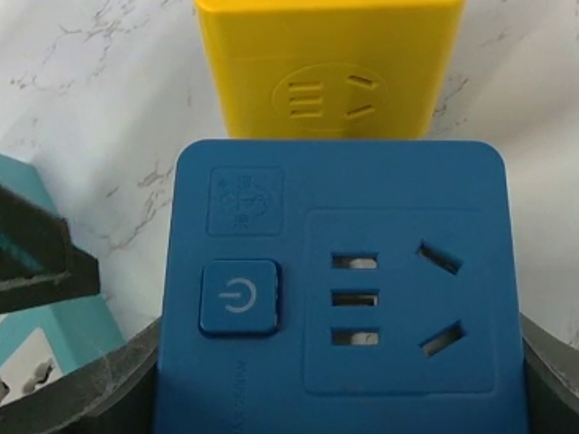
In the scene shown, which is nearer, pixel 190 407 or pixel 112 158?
pixel 190 407

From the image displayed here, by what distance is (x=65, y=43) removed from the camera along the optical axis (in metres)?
0.34

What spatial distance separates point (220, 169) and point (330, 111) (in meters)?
0.06

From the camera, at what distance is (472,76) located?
0.694ft

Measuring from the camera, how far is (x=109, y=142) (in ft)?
0.97

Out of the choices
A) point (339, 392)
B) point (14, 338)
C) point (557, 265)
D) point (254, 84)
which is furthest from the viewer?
point (14, 338)

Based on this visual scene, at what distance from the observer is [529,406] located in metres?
0.10

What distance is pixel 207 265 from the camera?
0.341 ft

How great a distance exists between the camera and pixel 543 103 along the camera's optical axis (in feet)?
0.64

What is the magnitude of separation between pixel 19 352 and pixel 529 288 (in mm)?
187

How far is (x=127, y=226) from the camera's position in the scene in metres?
0.28

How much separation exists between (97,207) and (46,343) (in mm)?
73

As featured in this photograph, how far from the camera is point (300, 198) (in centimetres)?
10.8

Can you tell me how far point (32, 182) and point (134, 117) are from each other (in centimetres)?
6.1

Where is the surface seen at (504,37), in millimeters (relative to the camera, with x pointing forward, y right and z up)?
(210, 75, 63)

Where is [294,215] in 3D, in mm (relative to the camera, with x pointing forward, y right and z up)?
(107, 1, 0)

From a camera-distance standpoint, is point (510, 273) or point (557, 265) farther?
point (557, 265)

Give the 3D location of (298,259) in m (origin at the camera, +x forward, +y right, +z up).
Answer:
(0.105, 0.002, -0.007)

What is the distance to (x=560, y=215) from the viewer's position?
0.18m

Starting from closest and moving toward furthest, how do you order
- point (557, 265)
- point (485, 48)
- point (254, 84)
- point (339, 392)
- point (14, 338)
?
point (339, 392) → point (254, 84) → point (557, 265) → point (485, 48) → point (14, 338)

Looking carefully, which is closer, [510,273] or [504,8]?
[510,273]

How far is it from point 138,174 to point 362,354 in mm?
203
